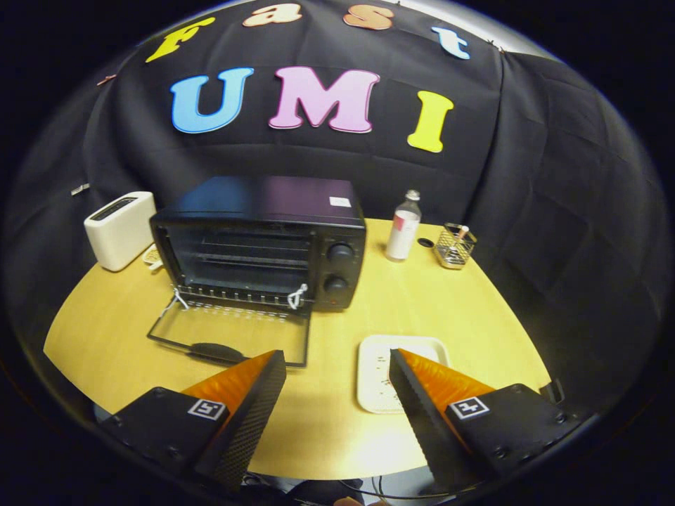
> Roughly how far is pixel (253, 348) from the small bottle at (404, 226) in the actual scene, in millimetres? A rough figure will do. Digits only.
436
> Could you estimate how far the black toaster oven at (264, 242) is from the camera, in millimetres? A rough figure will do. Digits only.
484
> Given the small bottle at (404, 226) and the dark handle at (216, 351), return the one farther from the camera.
small bottle
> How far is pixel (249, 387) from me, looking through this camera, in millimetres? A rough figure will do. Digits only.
86
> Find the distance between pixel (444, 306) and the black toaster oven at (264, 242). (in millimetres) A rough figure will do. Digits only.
415
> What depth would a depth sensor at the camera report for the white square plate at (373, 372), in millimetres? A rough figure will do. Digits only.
290
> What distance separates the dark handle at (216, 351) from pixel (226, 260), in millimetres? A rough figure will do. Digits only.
246
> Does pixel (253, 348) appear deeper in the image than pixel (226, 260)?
no
